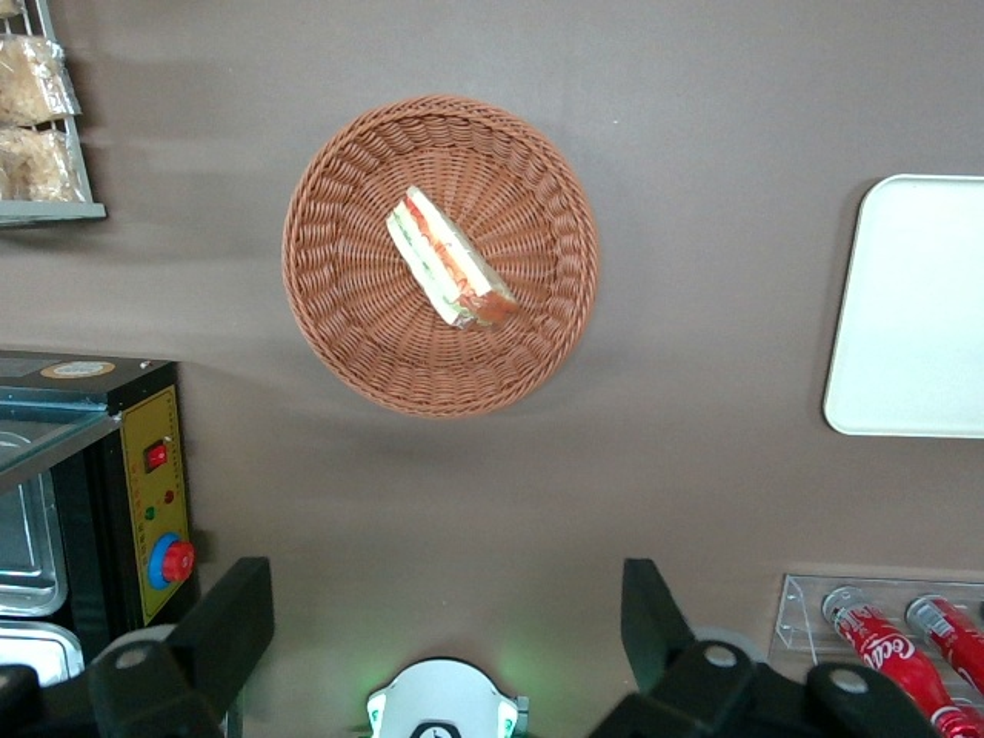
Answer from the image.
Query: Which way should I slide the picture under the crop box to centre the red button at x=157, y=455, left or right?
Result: Right
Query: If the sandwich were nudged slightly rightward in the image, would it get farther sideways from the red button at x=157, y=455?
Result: Yes
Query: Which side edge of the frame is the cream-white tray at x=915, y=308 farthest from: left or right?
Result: Left
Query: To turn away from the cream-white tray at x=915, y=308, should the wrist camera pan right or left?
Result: Left
